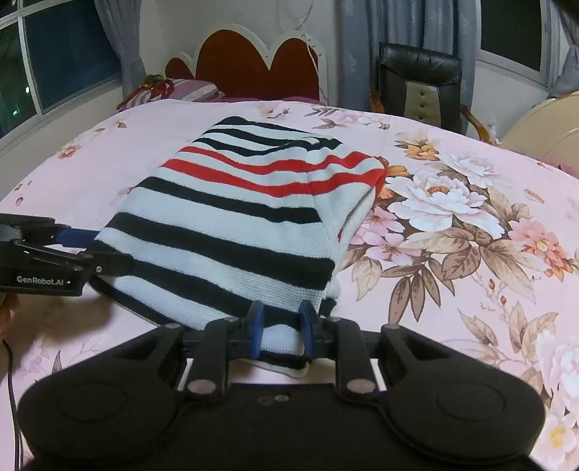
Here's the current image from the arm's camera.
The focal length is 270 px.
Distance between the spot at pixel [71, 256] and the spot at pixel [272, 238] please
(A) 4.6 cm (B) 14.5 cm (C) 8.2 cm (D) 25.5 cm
B
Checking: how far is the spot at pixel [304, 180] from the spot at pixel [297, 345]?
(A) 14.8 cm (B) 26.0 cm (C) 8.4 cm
A
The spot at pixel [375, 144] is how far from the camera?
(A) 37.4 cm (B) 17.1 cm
A
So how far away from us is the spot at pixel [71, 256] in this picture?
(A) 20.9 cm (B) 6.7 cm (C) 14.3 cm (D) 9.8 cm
C
